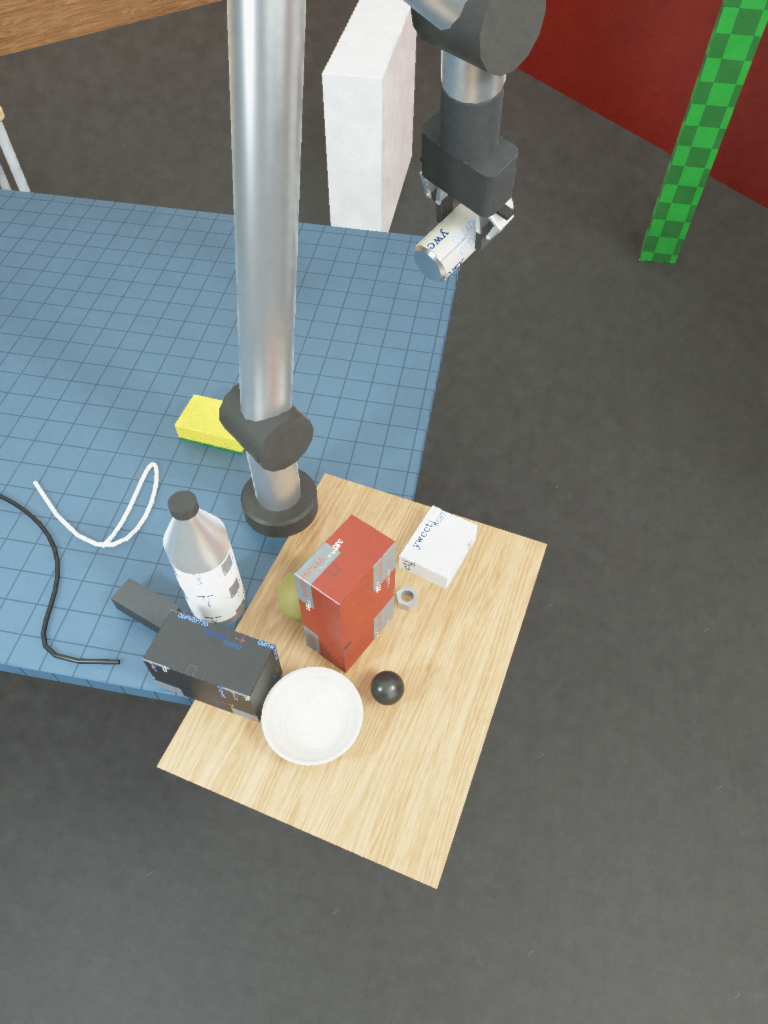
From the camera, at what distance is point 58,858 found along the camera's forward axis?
4.304 ft

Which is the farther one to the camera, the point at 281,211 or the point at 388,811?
the point at 388,811

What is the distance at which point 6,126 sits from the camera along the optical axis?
284.3 cm

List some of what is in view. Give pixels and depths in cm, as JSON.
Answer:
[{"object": "box", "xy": [438, 546], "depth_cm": 95.6}]

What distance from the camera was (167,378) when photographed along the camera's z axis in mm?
1177

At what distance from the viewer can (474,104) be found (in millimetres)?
692

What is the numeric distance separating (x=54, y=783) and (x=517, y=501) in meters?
1.165

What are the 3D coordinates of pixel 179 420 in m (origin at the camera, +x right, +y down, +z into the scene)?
(-0.301, -0.135, 1.078)

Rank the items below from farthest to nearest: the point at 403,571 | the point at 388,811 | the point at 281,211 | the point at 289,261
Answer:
the point at 403,571, the point at 388,811, the point at 289,261, the point at 281,211

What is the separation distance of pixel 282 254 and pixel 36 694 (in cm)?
117.9

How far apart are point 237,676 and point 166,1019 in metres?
0.763

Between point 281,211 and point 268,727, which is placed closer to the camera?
point 281,211

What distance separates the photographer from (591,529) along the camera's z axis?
5.711 feet

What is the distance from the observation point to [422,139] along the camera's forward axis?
30.84 inches

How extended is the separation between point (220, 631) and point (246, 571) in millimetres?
150

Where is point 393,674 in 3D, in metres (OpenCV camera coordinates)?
(0.011, 0.187, 0.843)

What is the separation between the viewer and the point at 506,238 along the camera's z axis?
242.9 cm

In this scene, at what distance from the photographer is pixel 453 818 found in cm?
78.5
